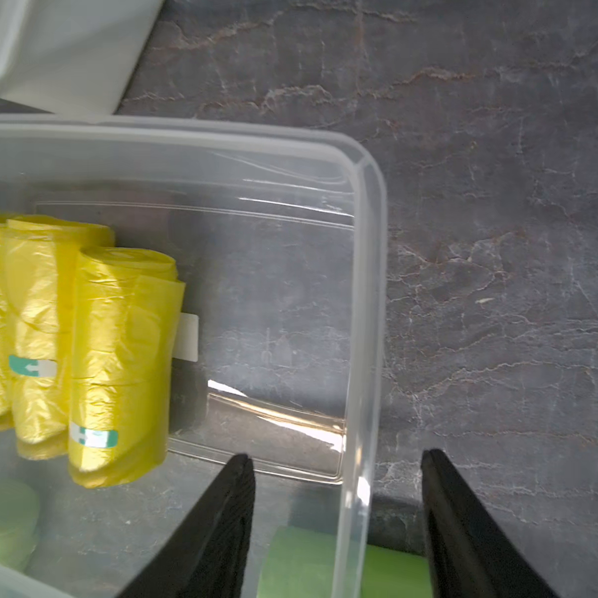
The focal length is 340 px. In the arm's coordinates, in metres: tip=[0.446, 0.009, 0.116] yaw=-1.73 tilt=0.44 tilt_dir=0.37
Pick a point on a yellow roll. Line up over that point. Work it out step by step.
Yellow roll: pixel (130, 289)
Where the gripper would land: (378, 365)
Gap right in the picture ≈ -0.126 m
Gap up in the picture ≈ 0.043 m
Picture right, in the arm's axes = (cos(yaw), sin(yaw)) = (cos(-1.73), sin(-1.73)) = (-0.159, -0.987)
Picture up, in the arm's axes = (-sin(yaw), cos(yaw)) = (0.987, -0.159)
Move = gap right · picture right + gap up · picture up = -0.126 · (-0.159, -0.987) + 0.043 · (0.987, -0.159) = (0.062, 0.118) m
Goal = tip + move = (0.446, 0.009) + (0.062, 0.118) = (0.508, 0.127) m
Distance to move = √(0.062² + 0.118²) = 0.133 m
Lined up already (within 0.02 m)? 0.133 ≥ 0.02, so no
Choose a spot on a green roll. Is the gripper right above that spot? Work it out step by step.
Green roll: pixel (300, 559)
Where the gripper would land: (378, 365)
Gap right in the picture ≈ -0.039 m
Gap up in the picture ≈ -0.102 m
Picture right, in the arm's axes = (cos(yaw), sin(yaw)) = (cos(-1.73), sin(-1.73)) = (-0.159, -0.987)
Picture up, in the arm's axes = (-sin(yaw), cos(yaw)) = (0.987, -0.159)
Move = gap right · picture right + gap up · picture up = -0.039 · (-0.159, -0.987) + (-0.102) · (0.987, -0.159) = (-0.094, 0.055) m
Goal = tip + move = (0.446, 0.009) + (-0.094, 0.055) = (0.352, 0.064) m
Distance to move = √((-0.094)² + 0.055²) = 0.109 m
Lined up (within 0.02 m)? 0.109 ≥ 0.02, so no
